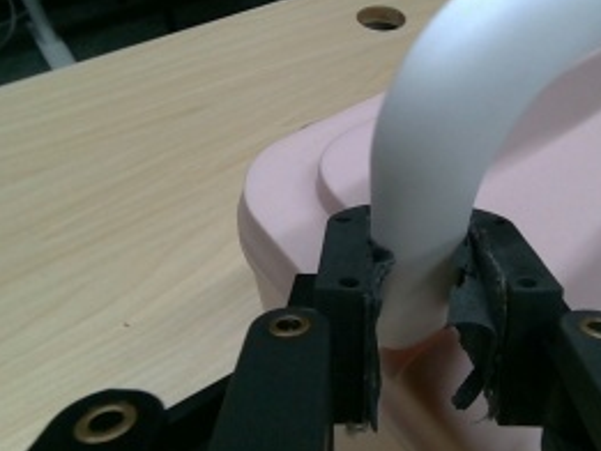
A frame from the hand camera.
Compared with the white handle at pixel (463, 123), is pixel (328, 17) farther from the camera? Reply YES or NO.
YES.
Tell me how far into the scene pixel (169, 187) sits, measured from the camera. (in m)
It's roughly 0.357 m from the lens.
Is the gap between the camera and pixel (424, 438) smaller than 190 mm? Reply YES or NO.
YES.
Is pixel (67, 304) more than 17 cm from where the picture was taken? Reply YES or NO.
YES.
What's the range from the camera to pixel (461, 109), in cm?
Pixel (461, 109) sits about 7.5 cm away.
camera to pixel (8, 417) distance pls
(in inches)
About 10.4 in from the camera.
